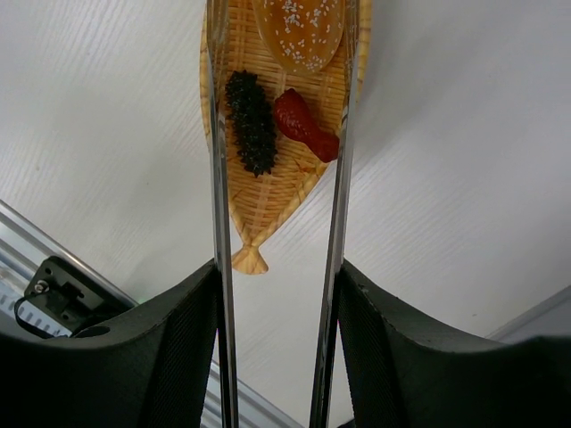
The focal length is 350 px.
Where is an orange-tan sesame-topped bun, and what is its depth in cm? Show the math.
Position in the image: (300, 30)
Endpoints: (261, 37), (341, 37)
Size in pixels = 341 - 261 = 80 px
Actual size ~ 4.9 cm
Depth = focal length * actual size / size in pixels = 350 * 4.9 / 80 = 21.4 cm
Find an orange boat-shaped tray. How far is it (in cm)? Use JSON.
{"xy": [262, 201], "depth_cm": 26.4}
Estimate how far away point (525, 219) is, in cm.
26.6
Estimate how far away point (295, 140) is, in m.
0.238
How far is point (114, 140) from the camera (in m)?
0.292
